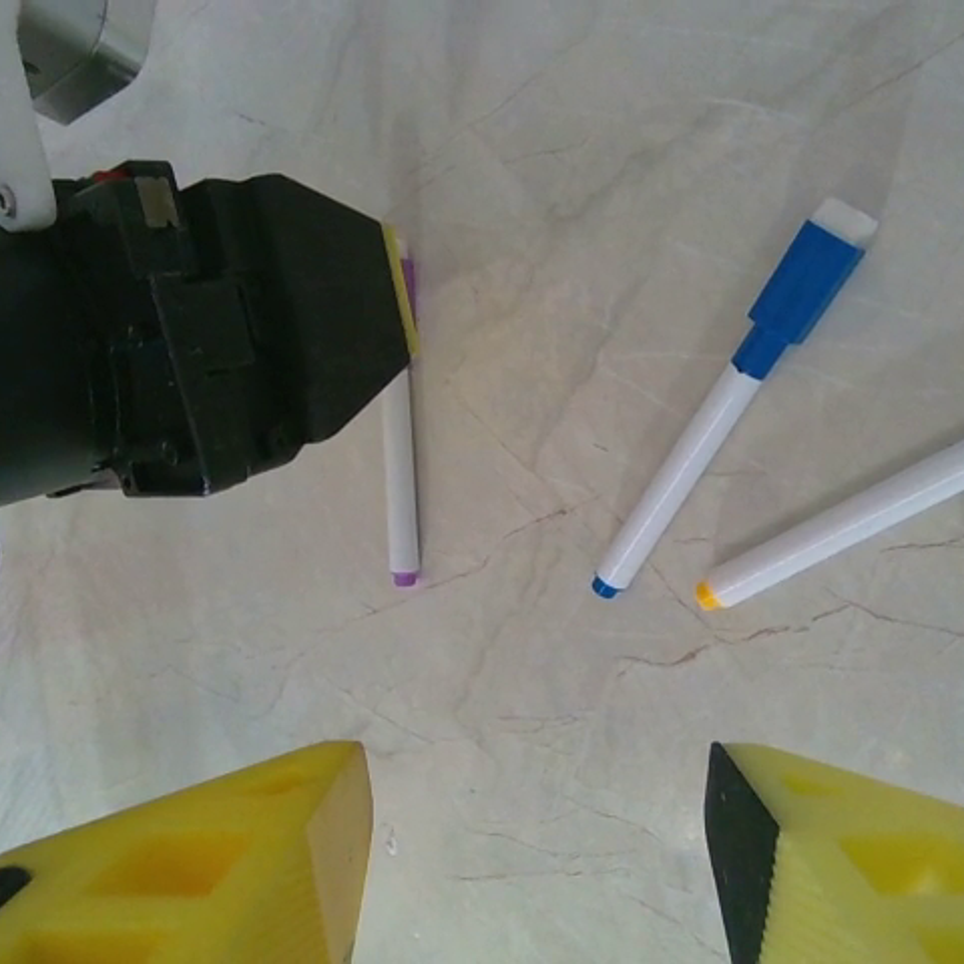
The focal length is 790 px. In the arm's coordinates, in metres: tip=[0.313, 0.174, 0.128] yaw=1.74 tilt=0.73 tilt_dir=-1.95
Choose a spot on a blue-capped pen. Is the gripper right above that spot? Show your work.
Blue-capped pen: at (832, 239)
Spot straight below the gripper: (839, 591)
Offset right in the picture ≈ 0.000 m
Offset up in the picture ≈ 0.078 m
Picture right, in the arm's axes = (cos(yaw), sin(yaw)) = (cos(1.74), sin(1.74)) = (-0.168, 0.986)
Picture up, in the arm's axes = (-sin(yaw), cos(yaw)) = (-0.986, -0.168)
Move = offset right × picture right + offset up × picture up = 0.000 × (-0.168, 0.986) + 0.078 × (-0.986, -0.168) = (-0.077, -0.013) m
Goal = tip + move = (0.313, 0.174) + (-0.077, -0.013) = (0.236, 0.161) m
Length of the move = √((-0.077)² + (-0.013)²) = 0.078 m
Lined up (within 0.02 m)? 0.078 ≥ 0.02, so no
